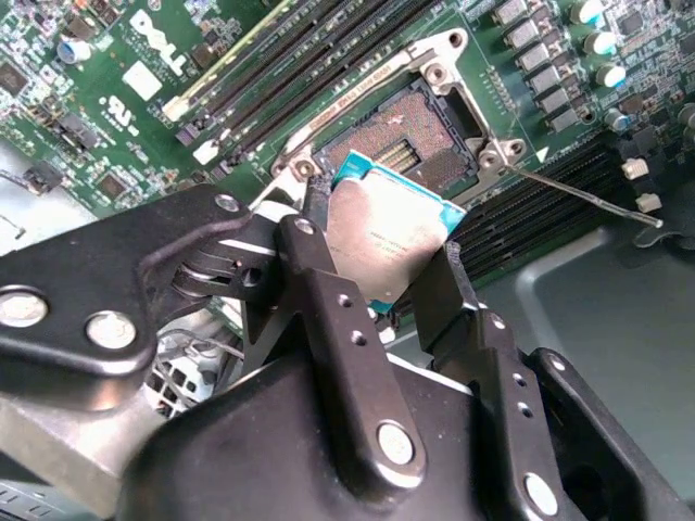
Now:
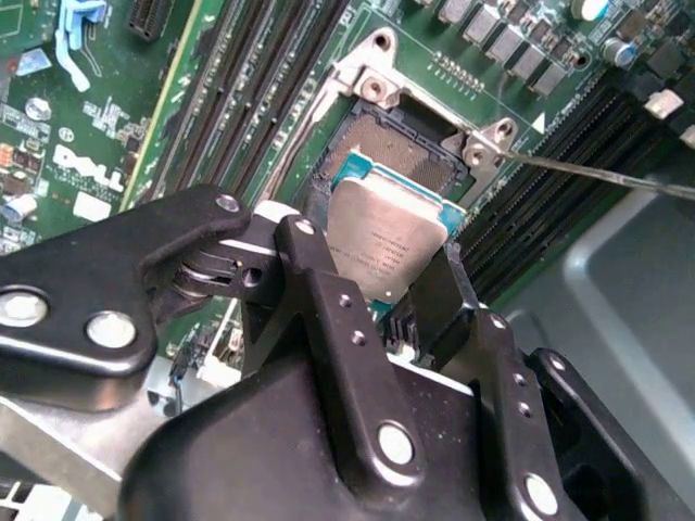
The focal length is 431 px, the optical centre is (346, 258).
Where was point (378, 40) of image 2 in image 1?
[452, 37]
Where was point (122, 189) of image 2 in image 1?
[180, 73]
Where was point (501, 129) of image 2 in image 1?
[512, 147]
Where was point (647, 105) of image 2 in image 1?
[624, 166]
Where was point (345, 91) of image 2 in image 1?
[411, 67]
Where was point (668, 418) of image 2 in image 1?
hidden
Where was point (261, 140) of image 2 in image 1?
[325, 80]
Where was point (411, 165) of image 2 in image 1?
[435, 149]
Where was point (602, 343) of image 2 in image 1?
[533, 340]
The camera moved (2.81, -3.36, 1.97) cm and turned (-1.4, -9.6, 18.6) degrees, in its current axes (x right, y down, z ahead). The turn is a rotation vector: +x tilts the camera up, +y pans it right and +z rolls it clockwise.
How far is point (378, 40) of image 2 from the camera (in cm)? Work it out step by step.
In image 1: (452, 37)
Lens distortion: small
Corrected for the turn = (452, 37) rotated by (1.4, 9.6, -18.6) degrees = (449, -22)
Shift in x = 449 - 378 = 71 px
Pixels from centre = 449 - 346 = 103 px
Depth = (focal length × move right - pixels from centre × move ahead) / shift = (431 × 2.81 - 103 × 1.97) / 71 = (1211.11 - 202.91) / 71 = 1008.2 / 71 = 14.2 cm
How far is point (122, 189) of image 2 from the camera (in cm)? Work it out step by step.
In image 1: (180, 73)
Lens distortion: small
Corrected for the turn = (180, 73) rotated by (1.4, 9.6, -18.6) degrees = (208, 120)
Shift in x = 208 - 122 = 86 px
Pixels from centre = 208 - 346 = -138 px
Depth = (focal length × move right - pixels from centre × move ahead) / shift = (431 × 2.81 - (-138) × 1.97) / 86 = (1211.11 - (-271.86)) / 86 = 1482.97 / 86 = 17.2 cm
